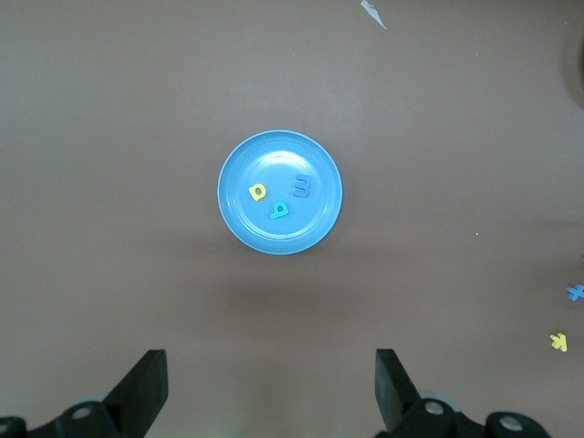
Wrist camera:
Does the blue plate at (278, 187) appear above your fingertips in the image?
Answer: Yes.
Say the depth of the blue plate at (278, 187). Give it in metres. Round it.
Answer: The depth is 0.58 m.
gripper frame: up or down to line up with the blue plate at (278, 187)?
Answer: Move the gripper up.
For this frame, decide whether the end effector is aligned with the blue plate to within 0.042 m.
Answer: No
